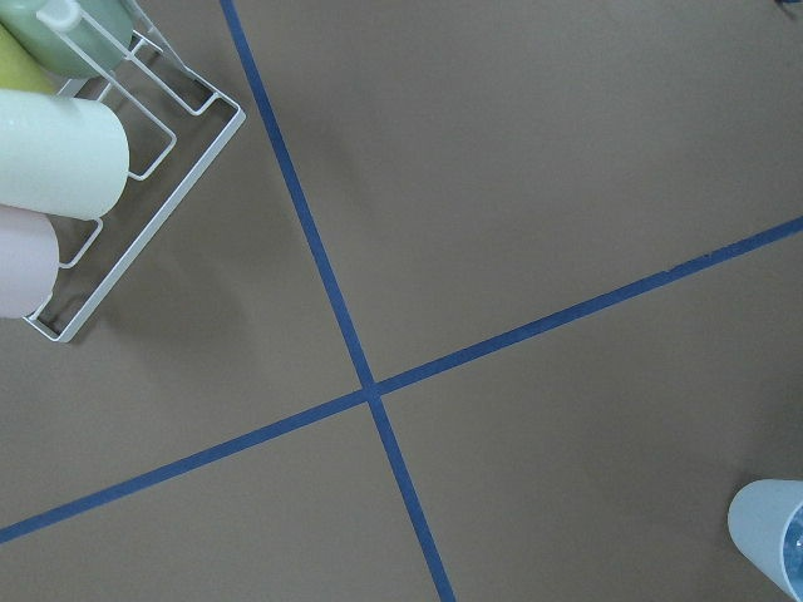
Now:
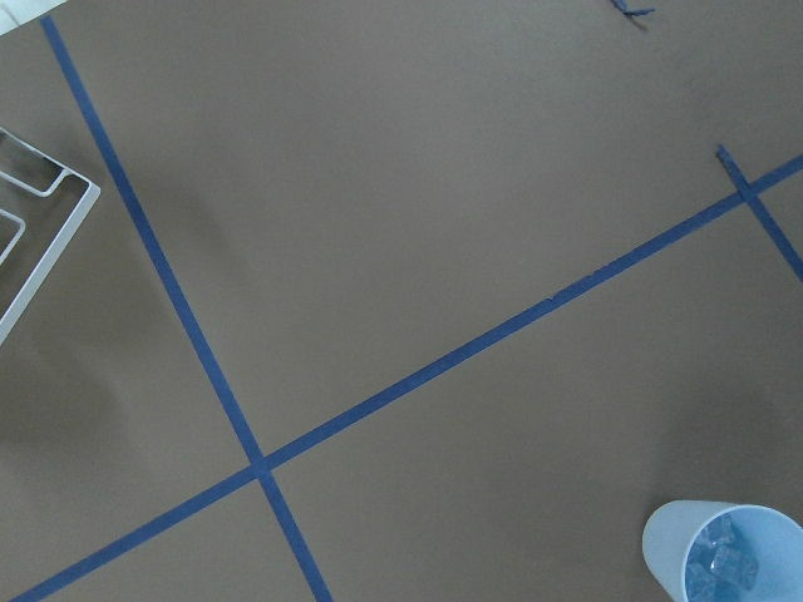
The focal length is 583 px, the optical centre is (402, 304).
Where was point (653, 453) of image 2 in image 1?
[747, 431]
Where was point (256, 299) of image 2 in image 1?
[383, 236]
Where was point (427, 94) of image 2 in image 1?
[568, 59]
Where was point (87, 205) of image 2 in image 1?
[233, 128]
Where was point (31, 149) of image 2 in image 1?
[186, 69]
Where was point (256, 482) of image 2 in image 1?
[366, 405]
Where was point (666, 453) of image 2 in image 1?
[761, 433]
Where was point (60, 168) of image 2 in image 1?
[211, 91]
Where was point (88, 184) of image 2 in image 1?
[236, 110]
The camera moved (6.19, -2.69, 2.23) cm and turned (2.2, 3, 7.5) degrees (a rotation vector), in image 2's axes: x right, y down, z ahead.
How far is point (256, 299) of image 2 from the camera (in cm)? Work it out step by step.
Same point in image 1: (383, 236)
Lens distortion: small
Corrected for the turn = (383, 236) rotated by (-2.2, -3, -7.5) degrees = (345, 263)
Parallax in x = 345 - 256 = 89 px
Pixels from centre = 345 - 402 = -57 px
Depth = (focal length · move right - pixels from centre · move ahead) / parallax = (583 · 6.19 - (-57) · 2.23) / 89 = (3608.77 - (-127.11)) / 89 = 3735.88 / 89 = 42.0 cm
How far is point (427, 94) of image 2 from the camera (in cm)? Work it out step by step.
Same point in image 1: (568, 59)
Lens distortion: small
Corrected for the turn = (568, 59) rotated by (-2.2, -3, -7.5) degrees = (502, 71)
Parallax in x = 502 - 427 = 75 px
Pixels from centre = 502 - 402 = 100 px
Depth = (focal length · move right - pixels from centre · move ahead) / parallax = (583 · 6.19 - 100 · 2.23) / 75 = (3608.77 - 223) / 75 = 3385.77 / 75 = 45.1 cm
